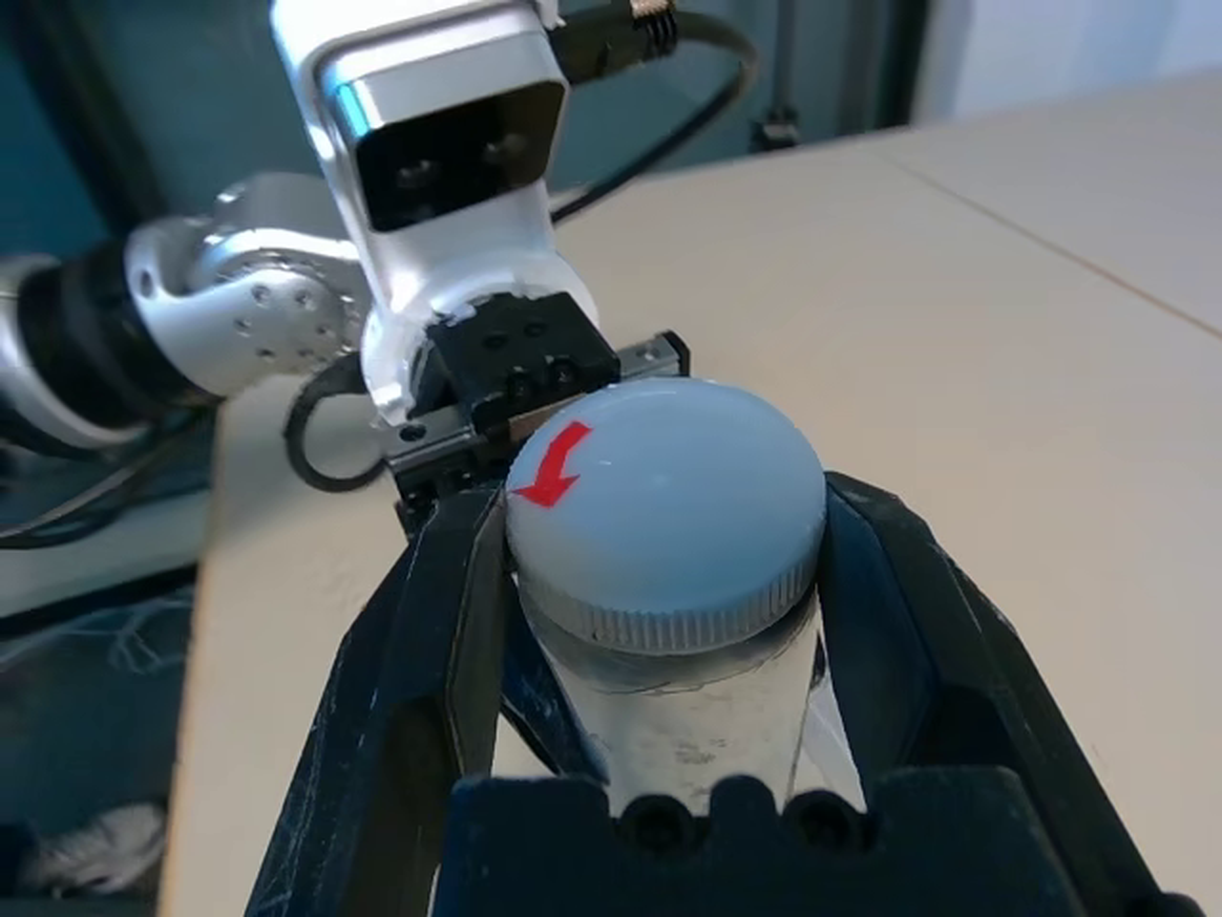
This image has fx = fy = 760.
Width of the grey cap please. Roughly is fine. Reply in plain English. For the grey cap, the width is 5 centimetres.
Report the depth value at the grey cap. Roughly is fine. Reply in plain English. The range from the camera to the grey cap is 11 centimetres.
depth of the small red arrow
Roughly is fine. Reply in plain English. Measured from the camera, the small red arrow is 12 centimetres away.
